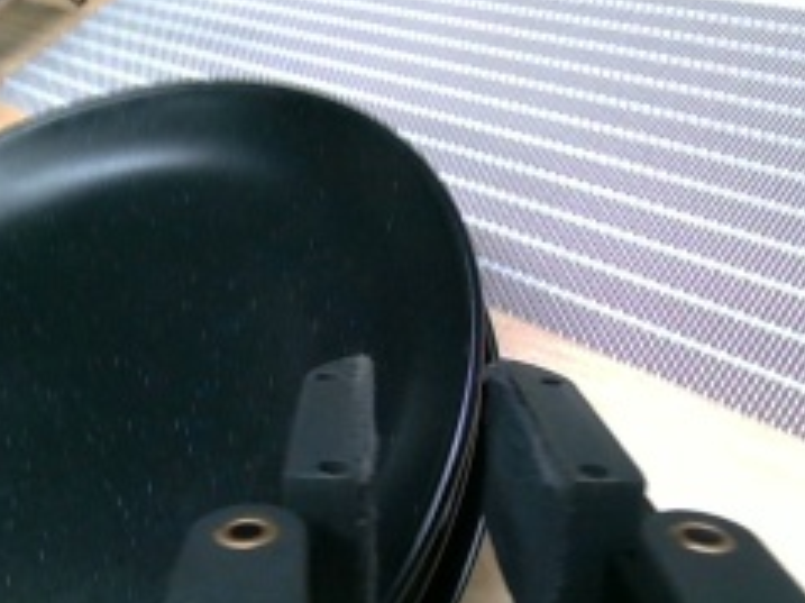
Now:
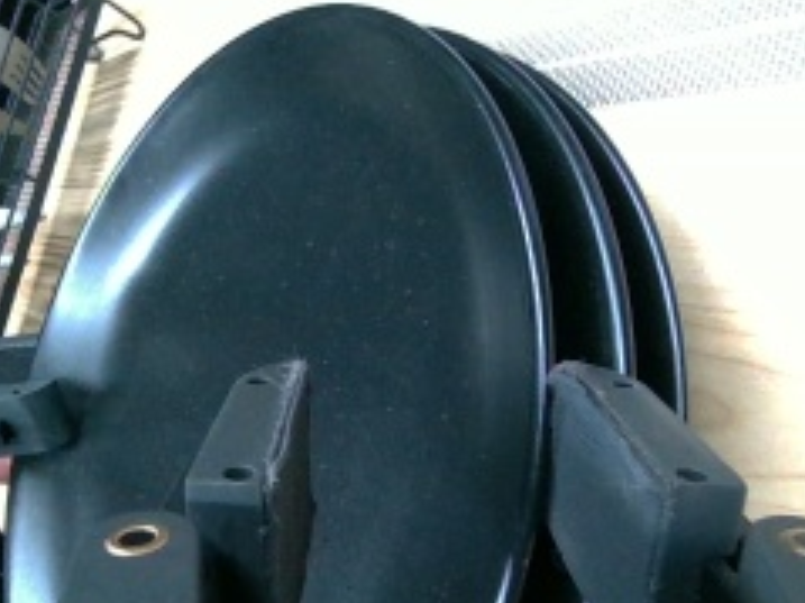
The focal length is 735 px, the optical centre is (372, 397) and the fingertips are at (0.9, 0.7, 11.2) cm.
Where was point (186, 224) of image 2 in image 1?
[103, 197]
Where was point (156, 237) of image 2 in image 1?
[62, 190]
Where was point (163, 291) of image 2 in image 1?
[41, 243]
